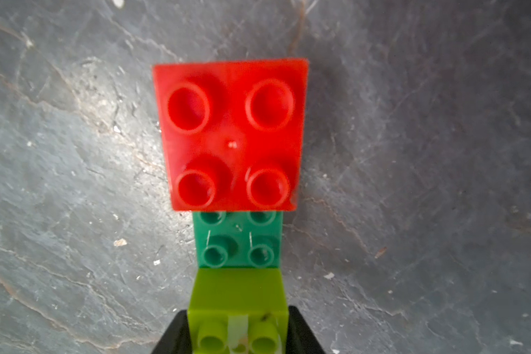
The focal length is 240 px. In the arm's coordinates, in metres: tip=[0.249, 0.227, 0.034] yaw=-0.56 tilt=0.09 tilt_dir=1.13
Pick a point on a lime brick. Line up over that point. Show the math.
Lime brick: pixel (237, 294)
Spot straight below the gripper: (236, 330)
Error right in the picture: about 0.000 m
Error up in the picture: about 0.022 m
Picture right, in the arm's axes = (cos(yaw), sin(yaw)) = (cos(-0.56), sin(-0.56)) = (0.847, -0.531)
Picture up, in the arm's axes = (-sin(yaw), cos(yaw)) = (0.531, 0.847)
Move = error right * picture right + error up * picture up = 0.000 * (0.847, -0.531) + 0.022 * (0.531, 0.847) = (0.012, 0.019) m
Goal = tip + move = (0.249, 0.227) + (0.012, 0.019) = (0.261, 0.246) m
Distance to move = sqrt(0.012^2 + 0.019^2) = 0.022 m
Already lined up (within 0.02 m)? 0.022 >= 0.02, so no
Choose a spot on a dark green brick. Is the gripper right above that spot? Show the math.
Dark green brick: pixel (239, 242)
Spot straight below the gripper: (236, 330)
Error right in the picture: about 0.000 m
Error up in the picture: about 0.036 m
Picture right, in the arm's axes = (cos(yaw), sin(yaw)) = (cos(-0.56), sin(-0.56)) = (0.847, -0.531)
Picture up, in the arm's axes = (-sin(yaw), cos(yaw)) = (0.531, 0.847)
Move = error right * picture right + error up * picture up = 0.000 * (0.847, -0.531) + 0.036 * (0.531, 0.847) = (0.019, 0.030) m
Goal = tip + move = (0.249, 0.227) + (0.019, 0.030) = (0.268, 0.257) m
Distance to move = sqrt(0.019^2 + 0.030^2) = 0.036 m
Lined up (within 0.02 m)? 0.036 >= 0.02, so no
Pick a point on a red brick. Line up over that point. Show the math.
Red brick: pixel (232, 137)
Spot straight below the gripper: (236, 330)
Error right in the picture: about -0.002 m
Error up in the picture: about 0.074 m
Picture right, in the arm's axes = (cos(yaw), sin(yaw)) = (cos(-0.56), sin(-0.56)) = (0.847, -0.531)
Picture up, in the arm's axes = (-sin(yaw), cos(yaw)) = (0.531, 0.847)
Move = error right * picture right + error up * picture up = -0.002 * (0.847, -0.531) + 0.074 * (0.531, 0.847) = (0.038, 0.064) m
Goal = tip + move = (0.249, 0.227) + (0.038, 0.064) = (0.287, 0.291) m
Distance to move = sqrt(0.038^2 + 0.064^2) = 0.074 m
Already lined up (within 0.02 m)? 0.074 >= 0.02, so no
